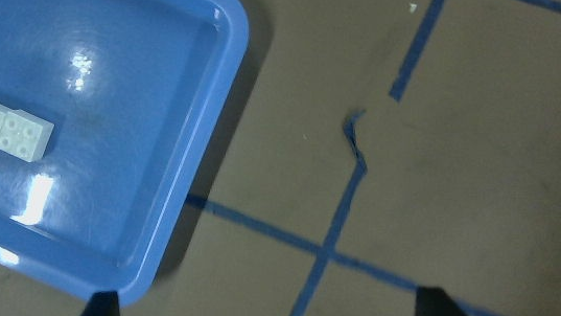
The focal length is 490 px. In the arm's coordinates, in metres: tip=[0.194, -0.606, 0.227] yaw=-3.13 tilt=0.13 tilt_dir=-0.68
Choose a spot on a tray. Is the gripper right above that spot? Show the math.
Tray: pixel (21, 9)
Going straight down, the gripper lands at: (273, 187)
Error right in the image ≈ -0.202 m
Error up in the image ≈ 0.148 m
Image right, in the arm's axes = (cos(yaw), sin(yaw)) = (cos(-3.13), sin(-3.13)) = (-1.000, -0.012)
Image up, in the arm's axes = (-sin(yaw), cos(yaw)) = (0.012, -1.000)
Move = error right * image right + error up * image up = -0.202 * (-1.000, -0.012) + 0.148 * (0.012, -1.000) = (0.204, -0.146) m
New position = tip + move = (0.194, -0.606) + (0.204, -0.146) = (0.398, -0.752) m
Distance to move = sqrt(0.204^2 + (-0.146)^2) = 0.251 m
Lined up (within 0.02 m)? 0.251 >= 0.02, so no
